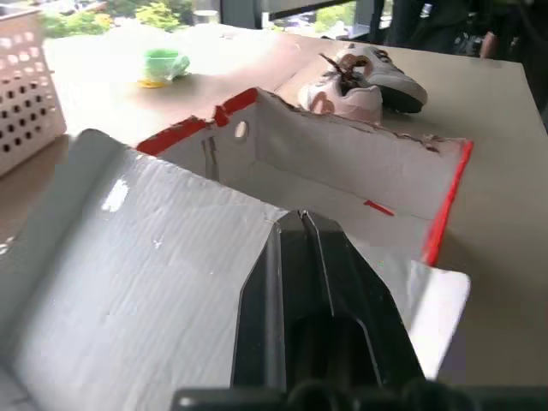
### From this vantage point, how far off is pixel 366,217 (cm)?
27.8cm.

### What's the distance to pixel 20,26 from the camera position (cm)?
32.4cm.

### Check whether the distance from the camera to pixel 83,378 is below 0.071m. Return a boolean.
False

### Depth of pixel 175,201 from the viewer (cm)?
15.3cm.

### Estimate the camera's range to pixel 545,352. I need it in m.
0.194m.

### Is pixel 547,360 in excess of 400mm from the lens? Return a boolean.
False

